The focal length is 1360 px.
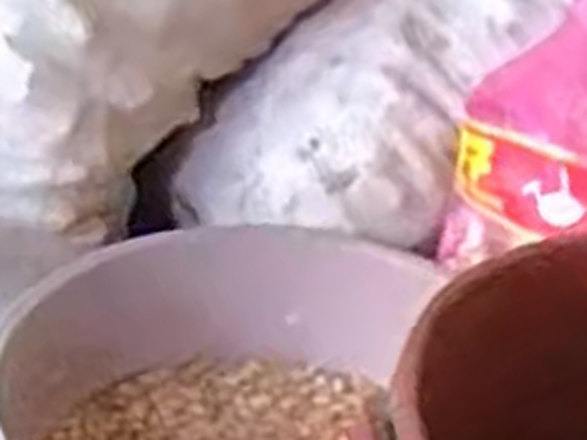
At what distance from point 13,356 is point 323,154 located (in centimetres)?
41.2

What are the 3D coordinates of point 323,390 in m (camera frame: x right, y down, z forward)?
(0.034, 0.191, 1.515)

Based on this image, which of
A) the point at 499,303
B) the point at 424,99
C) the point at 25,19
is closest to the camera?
the point at 499,303

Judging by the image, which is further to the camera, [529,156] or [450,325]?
[529,156]

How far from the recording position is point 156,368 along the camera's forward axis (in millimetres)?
1480

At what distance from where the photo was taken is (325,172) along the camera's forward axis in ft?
5.04

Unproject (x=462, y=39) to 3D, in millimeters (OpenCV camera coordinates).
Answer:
(190, -203, 1565)

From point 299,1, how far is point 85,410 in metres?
0.53

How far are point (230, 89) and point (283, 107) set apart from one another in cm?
6.3

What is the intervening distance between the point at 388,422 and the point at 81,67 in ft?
2.25

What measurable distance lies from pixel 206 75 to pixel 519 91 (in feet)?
1.10

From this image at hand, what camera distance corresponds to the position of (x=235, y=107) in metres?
1.53

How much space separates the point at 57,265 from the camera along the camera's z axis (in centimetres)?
142.9

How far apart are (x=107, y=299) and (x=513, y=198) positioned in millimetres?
440

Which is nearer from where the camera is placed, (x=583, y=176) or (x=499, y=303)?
(x=499, y=303)

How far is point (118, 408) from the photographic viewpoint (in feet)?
4.71

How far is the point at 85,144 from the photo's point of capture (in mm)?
1405

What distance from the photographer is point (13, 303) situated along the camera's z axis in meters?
1.41

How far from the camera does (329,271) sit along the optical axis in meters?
1.48

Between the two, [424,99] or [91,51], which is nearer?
[91,51]

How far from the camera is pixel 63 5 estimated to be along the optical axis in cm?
137.2

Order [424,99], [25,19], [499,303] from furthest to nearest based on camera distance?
[424,99] → [25,19] → [499,303]

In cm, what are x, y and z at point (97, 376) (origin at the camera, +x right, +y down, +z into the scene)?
(-21.5, 17.2, 147.4)
